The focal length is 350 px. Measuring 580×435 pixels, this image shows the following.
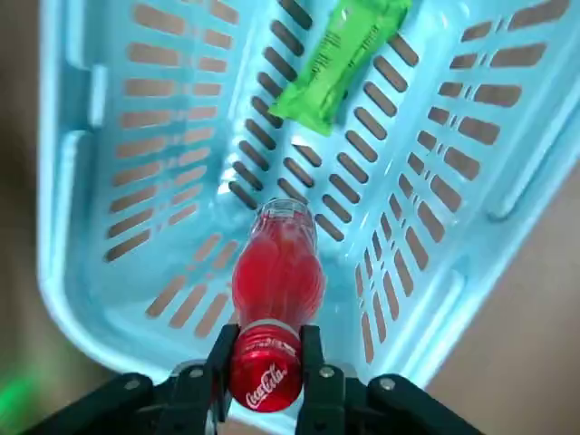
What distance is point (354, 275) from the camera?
33.3 centimetres

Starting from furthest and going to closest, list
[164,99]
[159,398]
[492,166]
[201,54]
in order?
[201,54]
[164,99]
[492,166]
[159,398]

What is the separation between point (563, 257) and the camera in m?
0.33

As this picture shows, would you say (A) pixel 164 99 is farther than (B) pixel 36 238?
No

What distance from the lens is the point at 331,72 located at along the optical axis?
266 millimetres

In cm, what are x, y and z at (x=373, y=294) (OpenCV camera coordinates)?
(6.3, 5.8, 27.0)

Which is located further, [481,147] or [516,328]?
[516,328]

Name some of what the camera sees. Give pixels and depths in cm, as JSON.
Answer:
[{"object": "green snack", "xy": [344, 59], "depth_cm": 26.1}, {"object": "cola bottle", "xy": [272, 282], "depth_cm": 16.4}]

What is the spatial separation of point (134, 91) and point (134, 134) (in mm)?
27

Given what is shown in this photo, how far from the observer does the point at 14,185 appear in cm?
41.2

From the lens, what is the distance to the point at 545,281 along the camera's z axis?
34.1 centimetres

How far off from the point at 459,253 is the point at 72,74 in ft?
0.68

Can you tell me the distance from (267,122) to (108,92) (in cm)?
16.7

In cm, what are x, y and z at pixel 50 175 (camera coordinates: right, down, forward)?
(-12.2, -2.2, 17.6)

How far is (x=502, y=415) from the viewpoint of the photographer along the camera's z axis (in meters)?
0.40

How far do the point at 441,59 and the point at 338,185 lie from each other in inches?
5.34

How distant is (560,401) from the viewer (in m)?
0.38

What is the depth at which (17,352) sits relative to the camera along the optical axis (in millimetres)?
520
